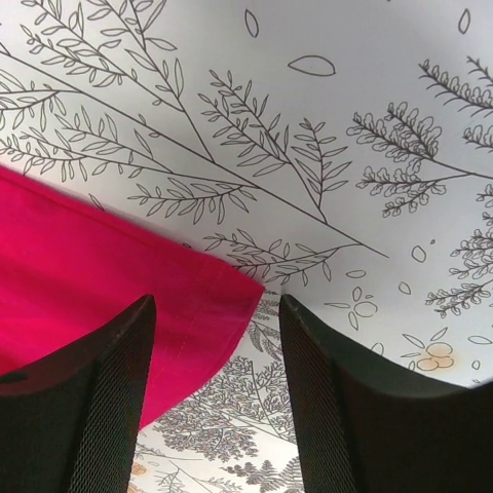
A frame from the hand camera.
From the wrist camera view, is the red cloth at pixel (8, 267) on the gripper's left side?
yes
